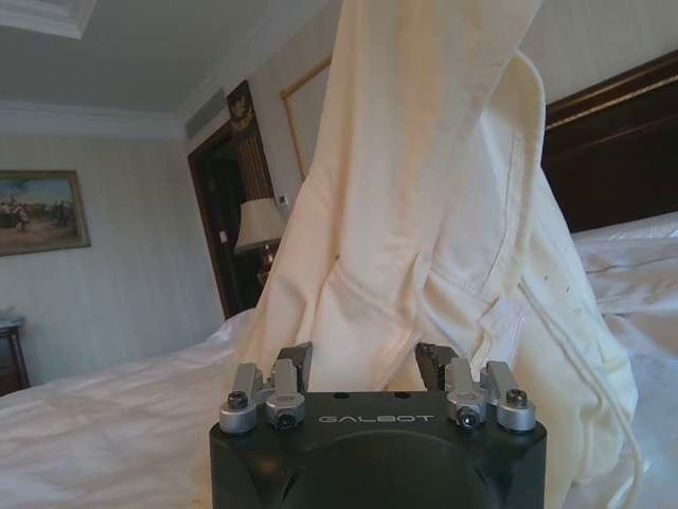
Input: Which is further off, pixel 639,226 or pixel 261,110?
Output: pixel 261,110
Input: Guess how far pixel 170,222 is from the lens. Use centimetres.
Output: approx. 375 centimetres
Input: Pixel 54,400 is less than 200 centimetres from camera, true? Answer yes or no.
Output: yes
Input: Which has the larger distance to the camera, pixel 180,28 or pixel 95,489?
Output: pixel 180,28
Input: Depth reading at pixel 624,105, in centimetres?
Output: approx. 148 centimetres
